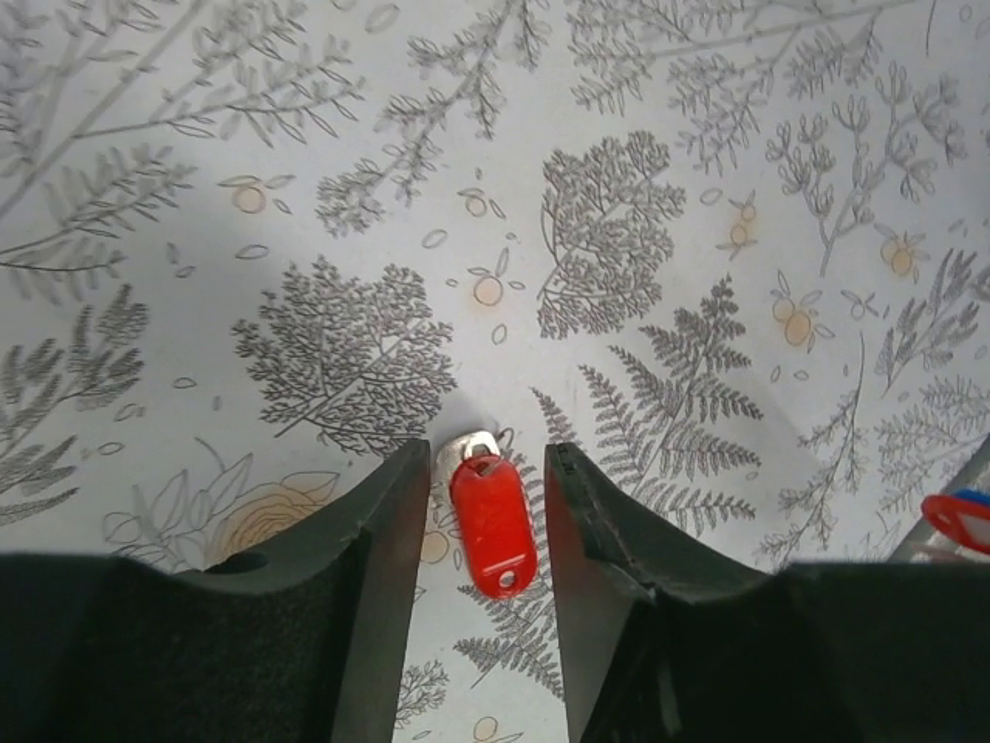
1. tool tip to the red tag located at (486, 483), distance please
0.034 m
